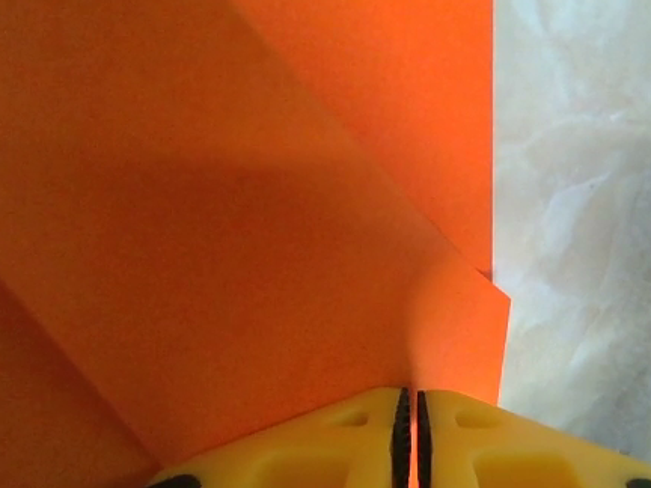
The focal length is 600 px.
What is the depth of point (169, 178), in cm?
5.8
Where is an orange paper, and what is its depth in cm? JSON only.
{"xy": [225, 264], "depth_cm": 6.5}
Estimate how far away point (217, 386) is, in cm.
6.9
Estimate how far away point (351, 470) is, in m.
0.067
